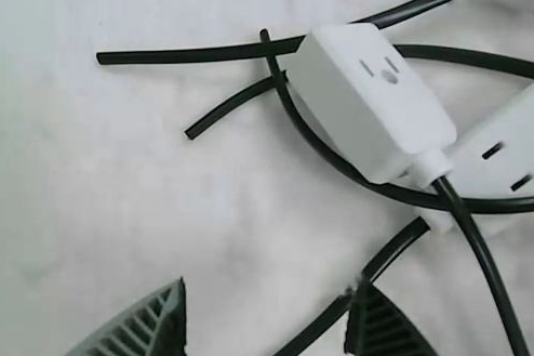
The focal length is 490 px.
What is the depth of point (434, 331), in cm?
15.5
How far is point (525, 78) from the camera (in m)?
0.163
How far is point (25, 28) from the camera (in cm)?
19.8
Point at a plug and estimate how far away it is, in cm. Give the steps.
Pixel: (383, 119)
Edges: (318, 28), (429, 183)
Size in the image = sqrt((429 - 318)**2 + (183 - 28)**2) = 191 px
True size ~ 5.5 cm
Depth = focal length * true size / size in the image = 490 * 5.5 / 191 = 14.1 cm
